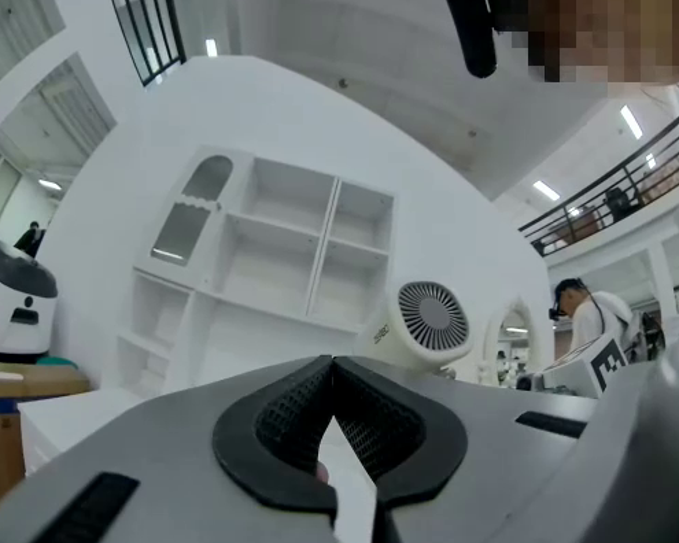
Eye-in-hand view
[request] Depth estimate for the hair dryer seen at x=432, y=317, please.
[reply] It's 13.6 cm away.
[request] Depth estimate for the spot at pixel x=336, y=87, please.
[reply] It's 323.3 cm away.
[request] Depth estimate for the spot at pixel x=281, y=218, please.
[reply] It's 100.8 cm away.
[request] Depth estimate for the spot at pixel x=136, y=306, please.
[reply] It's 60.4 cm away.
